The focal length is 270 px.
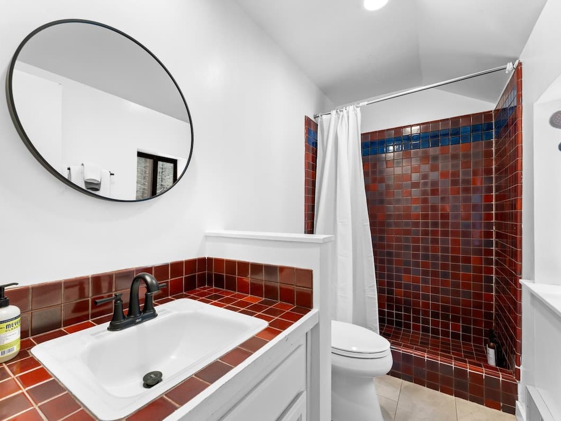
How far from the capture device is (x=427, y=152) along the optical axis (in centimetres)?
252

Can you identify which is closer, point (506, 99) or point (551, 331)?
point (551, 331)

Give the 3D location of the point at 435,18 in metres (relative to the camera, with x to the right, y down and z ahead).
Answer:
(0.93, -1.16, 1.67)

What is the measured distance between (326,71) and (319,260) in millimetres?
1931

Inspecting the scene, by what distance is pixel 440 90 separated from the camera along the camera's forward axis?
98.5 inches

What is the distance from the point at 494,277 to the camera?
2.27 m

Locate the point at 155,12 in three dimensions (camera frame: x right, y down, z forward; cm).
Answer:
(-55, -87, 115)

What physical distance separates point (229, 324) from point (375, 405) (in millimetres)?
1070

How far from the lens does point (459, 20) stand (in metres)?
1.63

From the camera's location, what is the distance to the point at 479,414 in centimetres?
167

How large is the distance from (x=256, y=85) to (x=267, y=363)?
1645mm

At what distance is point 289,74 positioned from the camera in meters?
2.16

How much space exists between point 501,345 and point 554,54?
1855mm

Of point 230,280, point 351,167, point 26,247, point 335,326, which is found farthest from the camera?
point 351,167

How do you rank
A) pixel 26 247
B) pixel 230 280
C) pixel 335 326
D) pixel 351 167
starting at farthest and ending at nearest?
pixel 351 167
pixel 335 326
pixel 230 280
pixel 26 247

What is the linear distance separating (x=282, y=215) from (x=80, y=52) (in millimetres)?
1469

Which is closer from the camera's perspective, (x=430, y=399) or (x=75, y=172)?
(x=75, y=172)

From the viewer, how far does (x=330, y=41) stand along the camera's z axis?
197 cm

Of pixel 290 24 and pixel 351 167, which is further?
pixel 351 167

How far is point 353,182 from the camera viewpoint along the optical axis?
2279mm

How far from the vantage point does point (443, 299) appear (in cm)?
244

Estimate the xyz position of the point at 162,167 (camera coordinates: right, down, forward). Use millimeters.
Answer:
(-513, -184, 1134)

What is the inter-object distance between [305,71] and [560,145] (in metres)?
1.90
